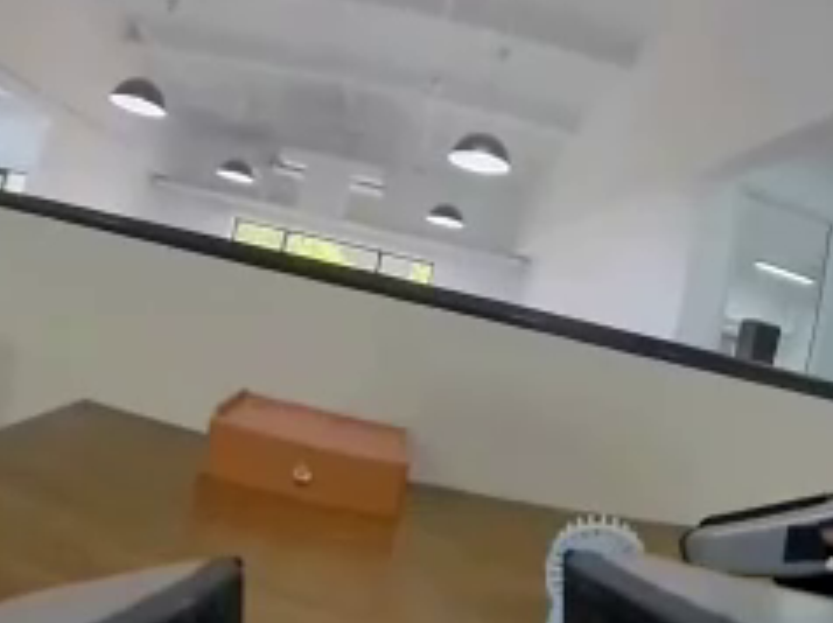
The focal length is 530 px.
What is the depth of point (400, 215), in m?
5.979
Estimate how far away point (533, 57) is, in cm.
444.9
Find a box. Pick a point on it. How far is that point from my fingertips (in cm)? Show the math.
Where the fingertips would meet: at (466, 552), depth ≈ 11.0 cm
Box: at (306, 456), depth ≈ 59.2 cm
Forward = object depth - fingertip depth = 59.2 - 11.0 = 48.2 cm
Right of the fingertips ≈ -15.1 cm
Down from the fingertips ≈ 11.7 cm
Distance = √(forward² + right² + down²) = √(48.2² + (-15.1)² + 11.7²) = 51.8 cm
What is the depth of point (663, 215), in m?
3.849
